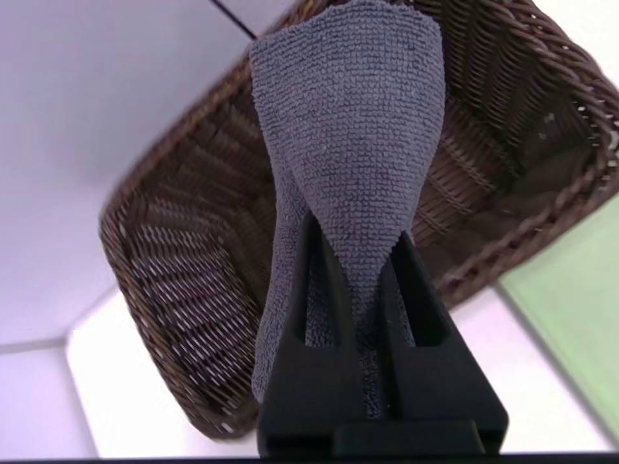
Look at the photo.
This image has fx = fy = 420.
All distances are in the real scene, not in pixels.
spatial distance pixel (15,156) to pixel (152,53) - 11.1cm
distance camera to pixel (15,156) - 27.1cm
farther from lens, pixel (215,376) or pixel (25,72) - pixel (215,376)
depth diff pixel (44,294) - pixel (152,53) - 13.7cm
